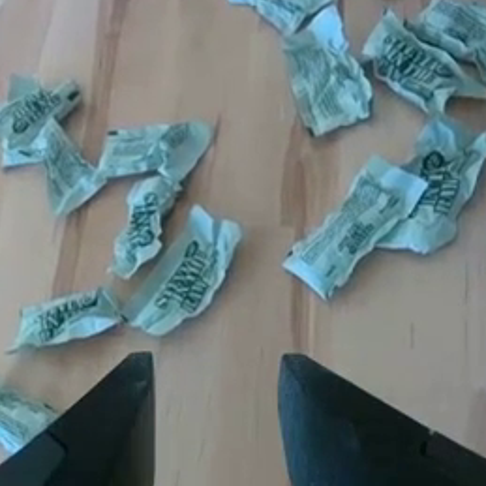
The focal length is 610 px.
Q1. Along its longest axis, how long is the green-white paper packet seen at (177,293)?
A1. Approx. 0.056 m

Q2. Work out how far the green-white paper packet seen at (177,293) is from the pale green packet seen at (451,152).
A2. Approx. 0.117 m

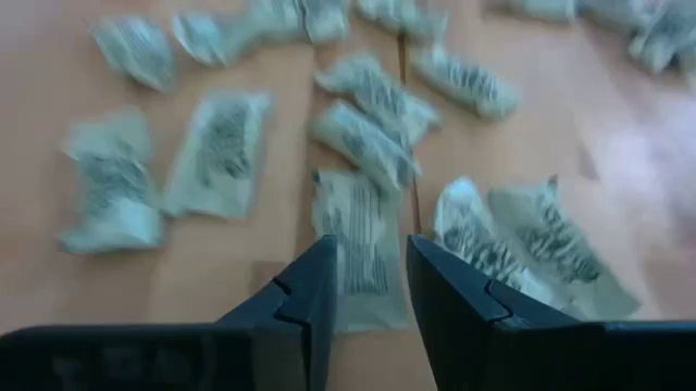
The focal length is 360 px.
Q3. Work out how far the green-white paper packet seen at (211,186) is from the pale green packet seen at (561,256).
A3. Approx. 0.129 m

